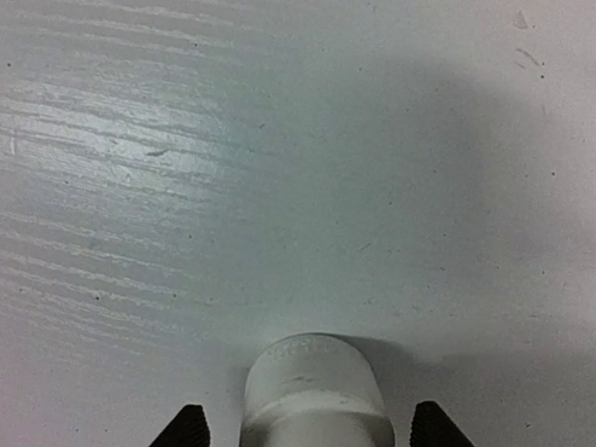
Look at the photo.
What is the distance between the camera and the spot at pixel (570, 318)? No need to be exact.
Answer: Approx. 12 centimetres.
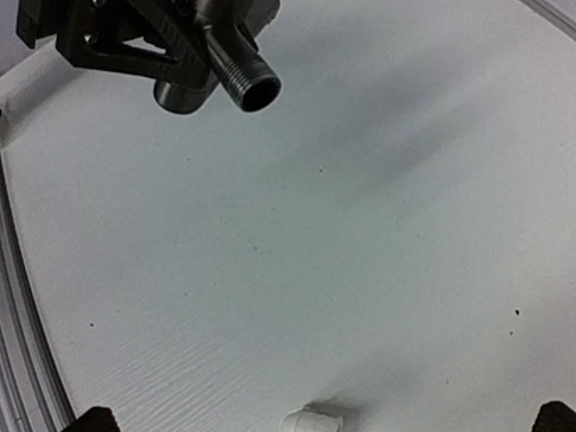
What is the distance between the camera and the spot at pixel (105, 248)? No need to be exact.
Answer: Approx. 49 centimetres.
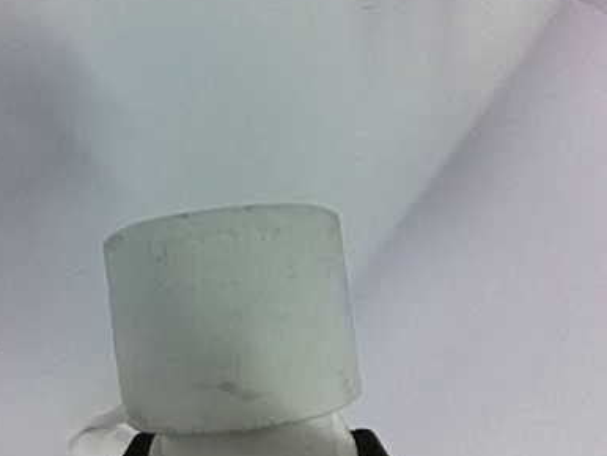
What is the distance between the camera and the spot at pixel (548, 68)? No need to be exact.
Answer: Approx. 75 centimetres.
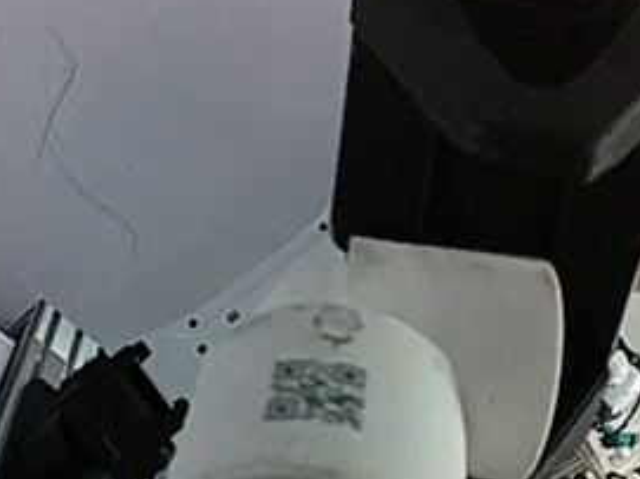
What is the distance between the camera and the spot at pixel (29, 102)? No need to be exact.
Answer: Approx. 62 centimetres.
